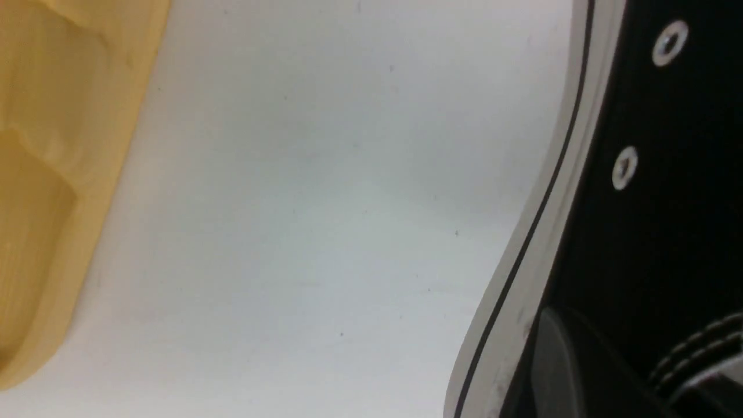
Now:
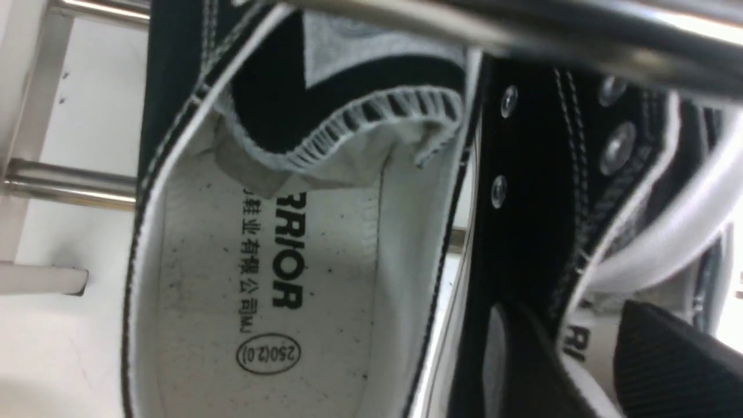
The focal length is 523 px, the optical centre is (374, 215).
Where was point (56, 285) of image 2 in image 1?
out of view
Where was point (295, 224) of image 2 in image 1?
out of view
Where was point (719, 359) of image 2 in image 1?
on the gripper
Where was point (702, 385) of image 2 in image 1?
on the gripper
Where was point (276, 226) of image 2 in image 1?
out of view
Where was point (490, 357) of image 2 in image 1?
on the gripper
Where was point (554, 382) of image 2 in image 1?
on the gripper
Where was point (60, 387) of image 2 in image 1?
out of view
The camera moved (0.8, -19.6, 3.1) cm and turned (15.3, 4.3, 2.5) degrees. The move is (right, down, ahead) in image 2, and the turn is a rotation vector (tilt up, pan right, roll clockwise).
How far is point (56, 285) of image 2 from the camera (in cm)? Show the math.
Same point in image 1: out of view, so can't triangulate
Estimated depth ≈ 19.8 cm
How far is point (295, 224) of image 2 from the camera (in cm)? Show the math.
Same point in image 1: out of view, so can't triangulate
Estimated depth ≈ 14.9 cm
